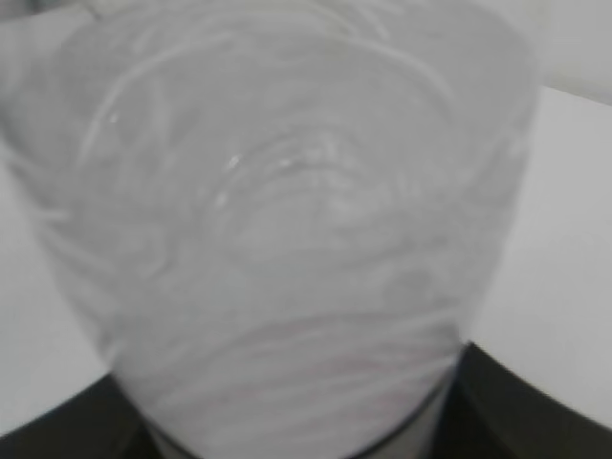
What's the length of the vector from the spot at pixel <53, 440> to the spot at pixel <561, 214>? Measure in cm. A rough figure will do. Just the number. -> 26
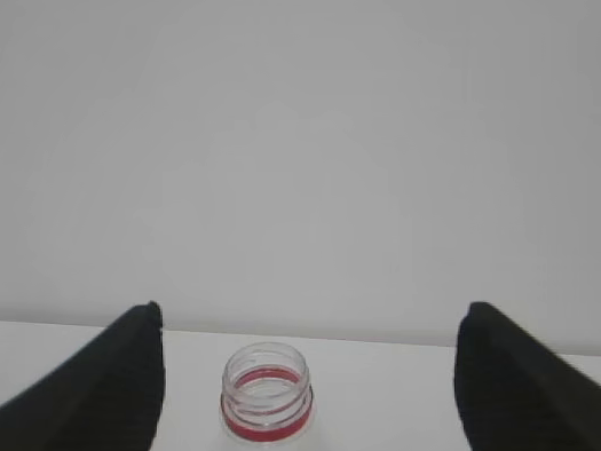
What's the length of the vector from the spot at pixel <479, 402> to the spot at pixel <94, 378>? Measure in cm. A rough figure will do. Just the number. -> 7
